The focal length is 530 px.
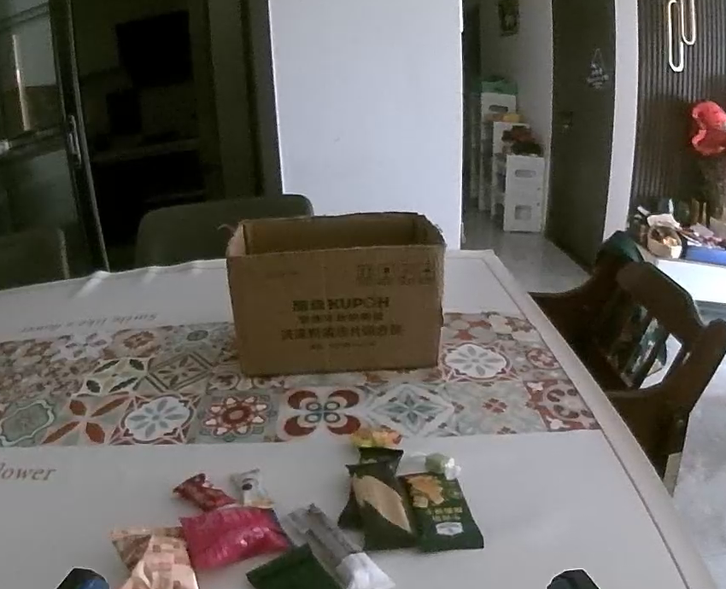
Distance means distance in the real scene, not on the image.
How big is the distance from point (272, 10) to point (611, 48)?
207.1 cm

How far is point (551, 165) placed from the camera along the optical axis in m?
3.579

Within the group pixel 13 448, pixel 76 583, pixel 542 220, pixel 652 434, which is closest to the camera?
pixel 76 583

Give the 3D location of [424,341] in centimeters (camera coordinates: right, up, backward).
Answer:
(6.9, -5.2, -58.8)

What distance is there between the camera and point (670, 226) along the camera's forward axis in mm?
2220

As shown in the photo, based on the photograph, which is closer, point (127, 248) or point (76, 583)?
point (76, 583)

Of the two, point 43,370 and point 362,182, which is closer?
point 43,370

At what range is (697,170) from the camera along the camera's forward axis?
2.405 m

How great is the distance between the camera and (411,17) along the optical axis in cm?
152.1

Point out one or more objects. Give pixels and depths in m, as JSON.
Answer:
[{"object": "snack packets", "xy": [295, 555], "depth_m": 0.341}, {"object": "cardboard box", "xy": [338, 294], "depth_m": 0.556}]

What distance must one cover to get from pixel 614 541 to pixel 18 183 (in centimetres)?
217.8

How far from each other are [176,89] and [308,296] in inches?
60.89

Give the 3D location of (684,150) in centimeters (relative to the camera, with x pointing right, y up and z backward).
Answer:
(169.1, 86.3, -237.4)

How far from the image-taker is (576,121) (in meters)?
3.176

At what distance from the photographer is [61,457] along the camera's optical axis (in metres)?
0.460

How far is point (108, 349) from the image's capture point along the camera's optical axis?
68.3 cm

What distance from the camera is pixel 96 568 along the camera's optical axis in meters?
0.331

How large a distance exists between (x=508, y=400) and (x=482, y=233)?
11.081 ft
